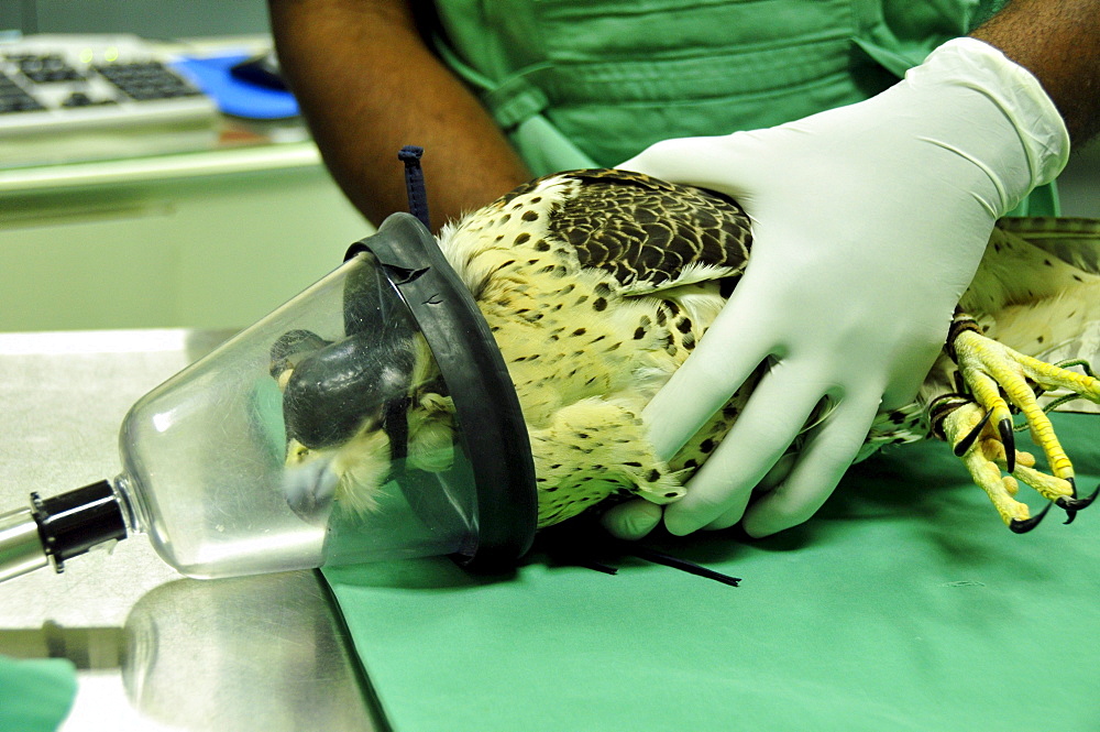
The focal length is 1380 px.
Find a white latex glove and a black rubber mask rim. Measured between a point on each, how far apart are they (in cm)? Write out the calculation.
White latex glove: pixel (842, 272), depth ≈ 47.2 cm
Black rubber mask rim: pixel (468, 389), depth ≈ 41.5 cm
Offset across the image ≈ 13.0 cm
Depth offset = 47.2 - 41.5 = 5.7 cm
Distance = √(offset across the image² + depth offset²) = √(13.0² + 5.7²) = 14.2 cm
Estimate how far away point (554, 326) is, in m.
0.44
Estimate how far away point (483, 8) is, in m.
0.65
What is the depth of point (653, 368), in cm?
45.4
